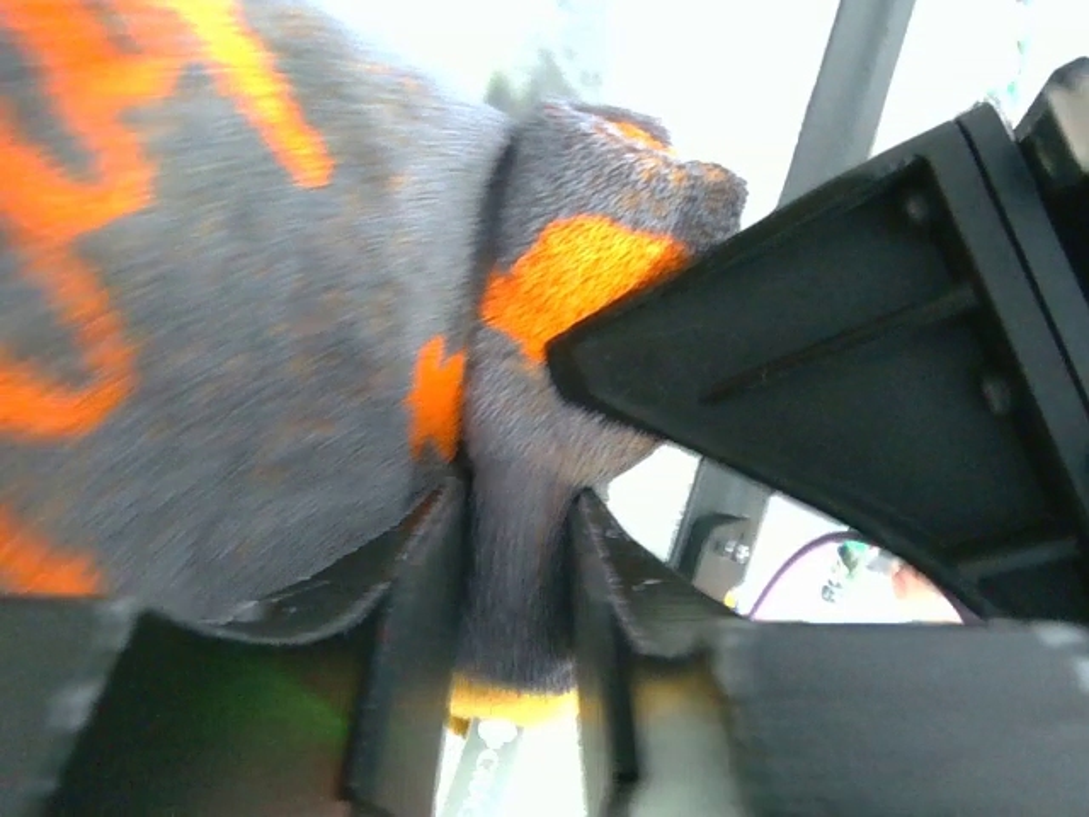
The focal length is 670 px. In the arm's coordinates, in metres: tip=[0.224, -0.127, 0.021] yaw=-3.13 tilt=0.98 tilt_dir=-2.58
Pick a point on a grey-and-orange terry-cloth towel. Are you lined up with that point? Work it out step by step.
Grey-and-orange terry-cloth towel: pixel (293, 268)
Where the gripper would land, going straight down: (460, 467)
Gap right in the picture ≈ -0.036 m
Gap up in the picture ≈ 0.054 m
Picture right, in the arm's axes = (cos(yaw), sin(yaw)) = (cos(-3.13), sin(-3.13)) = (-1.000, -0.012)
Picture up, in the arm's axes = (-sin(yaw), cos(yaw)) = (0.012, -1.000)
Move = gap right × picture right + gap up × picture up = -0.036 × (-1.000, -0.012) + 0.054 × (0.012, -1.000) = (0.037, -0.054) m
New position = tip + move = (0.224, -0.127) + (0.037, -0.054) = (0.261, -0.181) m
Distance to move = √(0.037² + (-0.054)²) = 0.065 m
Lined up (within 0.02 m)? 0.065 ≥ 0.02, so no
